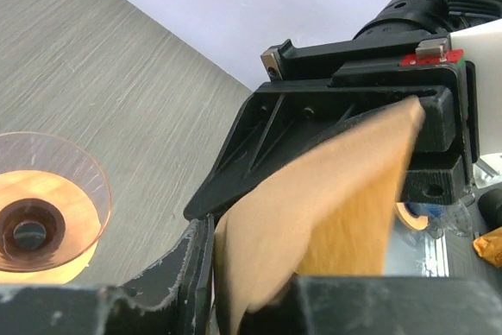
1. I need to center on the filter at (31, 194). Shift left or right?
left
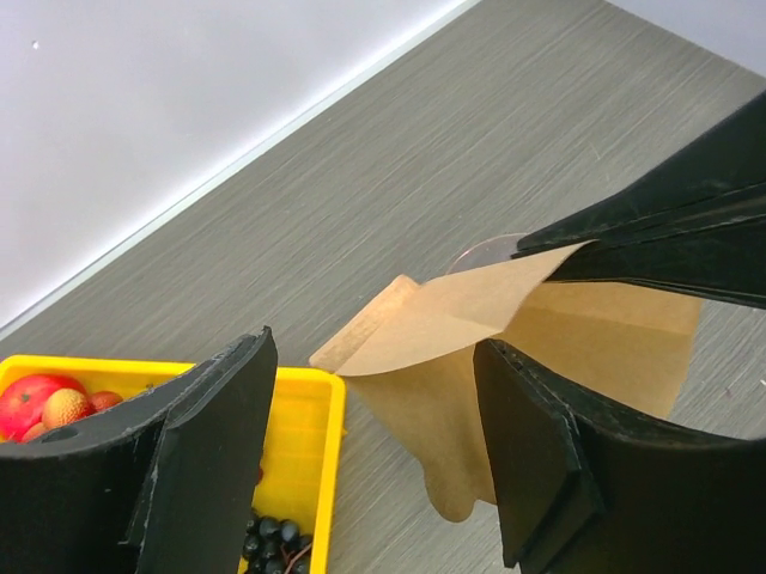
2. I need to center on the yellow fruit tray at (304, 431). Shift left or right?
left
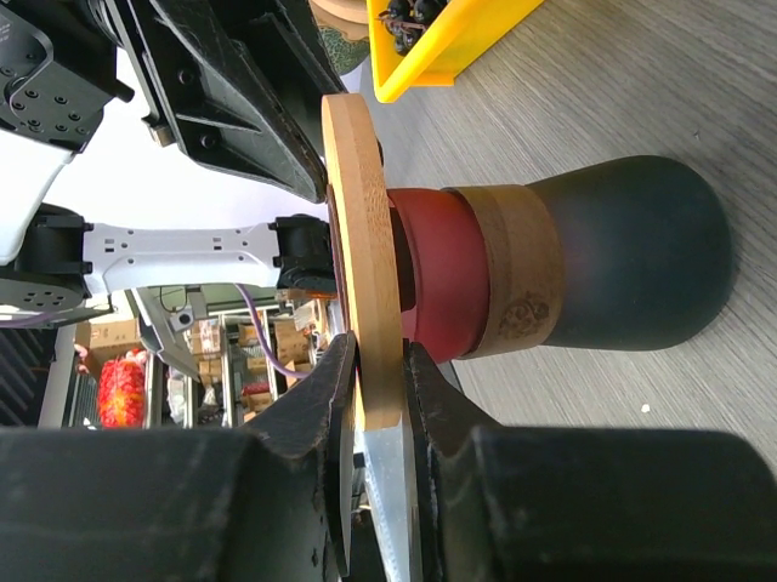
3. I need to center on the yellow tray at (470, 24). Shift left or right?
right
